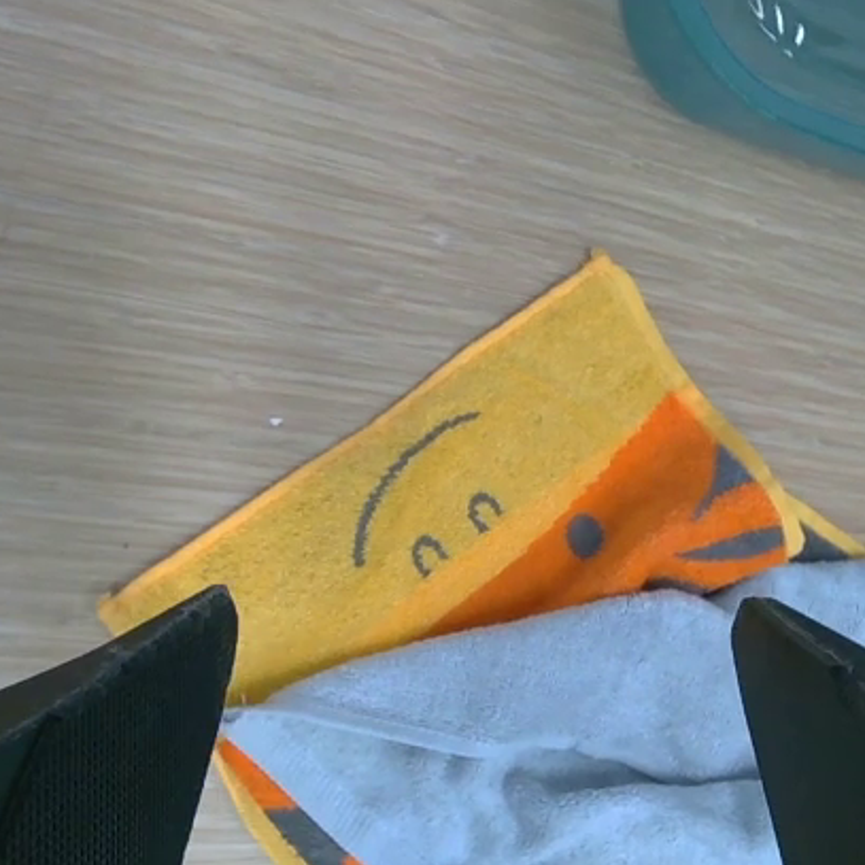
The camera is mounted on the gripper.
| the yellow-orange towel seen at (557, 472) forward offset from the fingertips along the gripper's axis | 152 millimeters. |
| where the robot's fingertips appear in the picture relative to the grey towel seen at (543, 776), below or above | Above. |
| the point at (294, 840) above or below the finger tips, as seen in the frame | Below. |
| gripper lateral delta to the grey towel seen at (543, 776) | Right: 17 millimeters. |
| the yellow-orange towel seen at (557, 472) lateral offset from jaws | Right: 25 millimeters. |
